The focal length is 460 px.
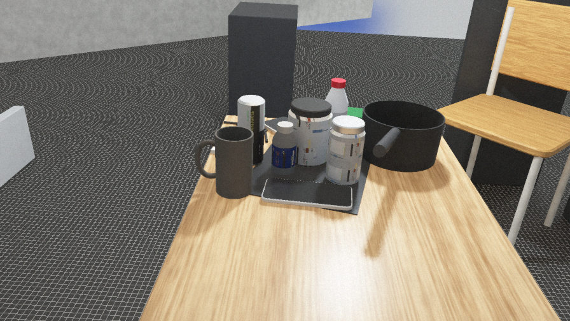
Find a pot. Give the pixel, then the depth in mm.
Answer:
[409, 142], 910 mm

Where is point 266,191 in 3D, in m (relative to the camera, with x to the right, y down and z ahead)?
(-0.034, 0.055, 0.833)

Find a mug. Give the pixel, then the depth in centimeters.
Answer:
(230, 161), 78.6 centimeters

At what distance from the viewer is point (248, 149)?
0.790 meters

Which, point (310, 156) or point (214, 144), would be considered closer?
point (214, 144)

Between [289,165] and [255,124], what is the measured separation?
0.338 feet

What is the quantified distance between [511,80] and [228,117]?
141.5cm

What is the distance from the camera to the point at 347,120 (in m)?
0.850

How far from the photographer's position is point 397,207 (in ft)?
2.711

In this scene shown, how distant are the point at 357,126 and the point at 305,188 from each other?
0.148m

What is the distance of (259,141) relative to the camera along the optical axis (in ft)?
2.996

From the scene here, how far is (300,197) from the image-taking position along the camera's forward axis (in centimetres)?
82.1

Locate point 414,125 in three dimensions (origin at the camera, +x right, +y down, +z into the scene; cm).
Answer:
(29.5, -8.0, 105.4)

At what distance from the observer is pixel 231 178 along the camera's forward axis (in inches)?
31.50

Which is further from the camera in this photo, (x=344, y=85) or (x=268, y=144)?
(x=268, y=144)

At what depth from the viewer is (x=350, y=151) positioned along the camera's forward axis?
33.06 inches

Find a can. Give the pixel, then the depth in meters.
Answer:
[253, 121], 0.888 meters

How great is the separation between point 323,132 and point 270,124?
0.231 m

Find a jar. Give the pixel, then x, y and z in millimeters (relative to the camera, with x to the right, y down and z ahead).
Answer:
(311, 130), at (51, -59, 899)

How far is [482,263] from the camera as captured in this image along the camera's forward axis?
697 millimetres
